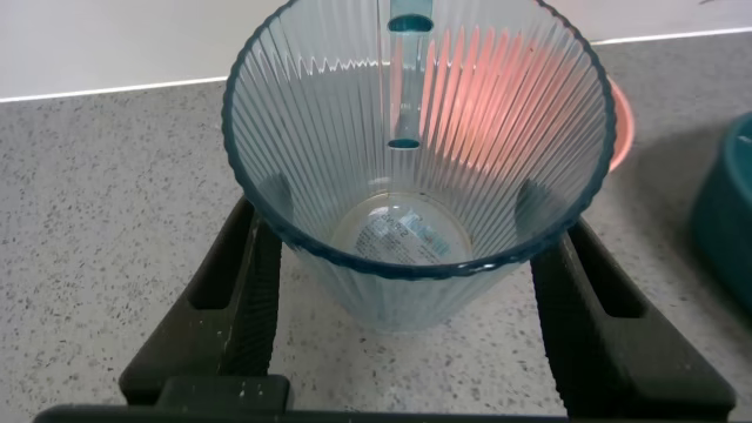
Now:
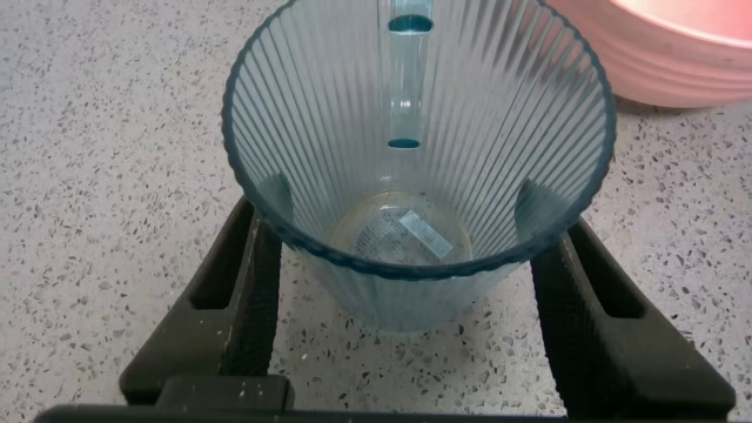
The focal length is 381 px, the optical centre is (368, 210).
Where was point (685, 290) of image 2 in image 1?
[522, 333]
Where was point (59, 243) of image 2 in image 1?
[50, 330]
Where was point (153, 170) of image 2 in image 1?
[132, 263]
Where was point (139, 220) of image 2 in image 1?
[121, 305]
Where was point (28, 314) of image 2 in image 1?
[24, 393]
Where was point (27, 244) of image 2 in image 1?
[20, 333]
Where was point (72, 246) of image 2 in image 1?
[62, 331]
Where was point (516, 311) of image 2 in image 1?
[412, 357]
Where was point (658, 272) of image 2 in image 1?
[505, 321]
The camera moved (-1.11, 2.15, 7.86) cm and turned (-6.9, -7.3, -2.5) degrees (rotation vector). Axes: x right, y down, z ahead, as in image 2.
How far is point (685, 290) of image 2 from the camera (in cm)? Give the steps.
Same point in image 1: (522, 333)
Lens distortion: small
Without the rotation = (522, 333) rotated by (6.9, 7.3, 2.5) degrees = (571, 298)
Disparity in x = 571 − 685 = -114 px
Pixels from centre = 571 − 368 = 203 px
Depth = (focal length × move right − pixels from centre × move ahead) ÷ disparity = (381 × (-1.11) − 203 × 7.86) ÷ (-114) = (-422.91 − 1595.58) ÷ (-114) = -2018.49 ÷ (-114) = 17.7 cm
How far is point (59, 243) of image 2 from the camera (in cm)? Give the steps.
Same point in image 1: (50, 330)
Lens distortion: small
Without the rotation = (50, 330) rotated by (6.9, 7.3, 2.5) degrees = (128, 262)
Disparity in x = 128 − 59 = 69 px
Pixels from centre = 128 − 368 = -240 px
Depth = (focal length × move right − pixels from centre × move ahead) ÷ disparity = (381 × (-1.11) − (-240) × 7.86) ÷ 69 = (-422.91 − (-1886.4)) ÷ 69 = 1463.49 ÷ 69 = 21.2 cm
